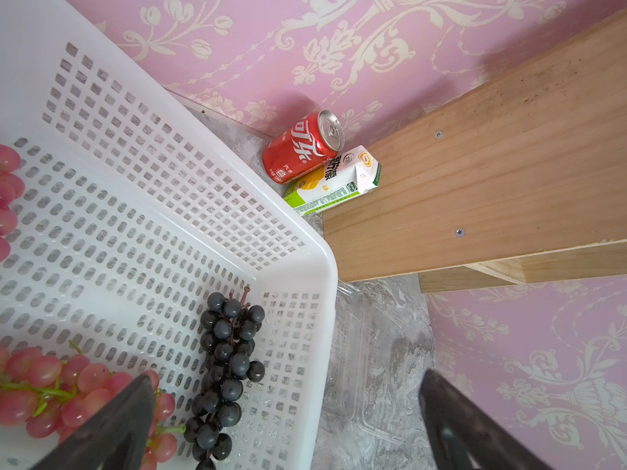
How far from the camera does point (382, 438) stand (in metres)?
0.49

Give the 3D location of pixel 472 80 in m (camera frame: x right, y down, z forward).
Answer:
(0.225, -0.208, 0.410)

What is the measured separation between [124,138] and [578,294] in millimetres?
865

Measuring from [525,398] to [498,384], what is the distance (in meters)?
0.05

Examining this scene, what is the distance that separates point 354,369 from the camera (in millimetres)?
471

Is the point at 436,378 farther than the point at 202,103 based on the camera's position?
No

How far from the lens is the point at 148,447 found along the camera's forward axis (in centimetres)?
20.1

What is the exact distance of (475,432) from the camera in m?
0.07

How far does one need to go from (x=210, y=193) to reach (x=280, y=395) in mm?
198

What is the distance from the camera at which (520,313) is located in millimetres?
702

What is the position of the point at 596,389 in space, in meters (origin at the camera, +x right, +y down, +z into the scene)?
(0.569, 0.293, 0.613)

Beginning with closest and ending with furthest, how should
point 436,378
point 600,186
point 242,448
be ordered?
point 436,378 < point 242,448 < point 600,186

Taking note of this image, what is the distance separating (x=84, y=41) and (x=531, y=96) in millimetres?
422

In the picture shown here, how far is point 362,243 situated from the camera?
43.3 cm

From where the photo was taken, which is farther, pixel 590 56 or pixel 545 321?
pixel 545 321

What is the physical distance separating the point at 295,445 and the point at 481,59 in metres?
0.47

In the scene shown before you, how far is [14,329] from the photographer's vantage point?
0.18m

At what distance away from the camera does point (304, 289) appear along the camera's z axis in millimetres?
317

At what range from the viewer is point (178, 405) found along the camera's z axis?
0.832 ft

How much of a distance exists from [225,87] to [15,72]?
0.704ft

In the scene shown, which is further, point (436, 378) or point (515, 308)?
point (515, 308)

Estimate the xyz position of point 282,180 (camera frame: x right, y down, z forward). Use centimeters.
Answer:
(-4.9, -7.8, 40.8)

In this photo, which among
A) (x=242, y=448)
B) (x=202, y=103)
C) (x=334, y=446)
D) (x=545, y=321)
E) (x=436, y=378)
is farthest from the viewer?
(x=545, y=321)
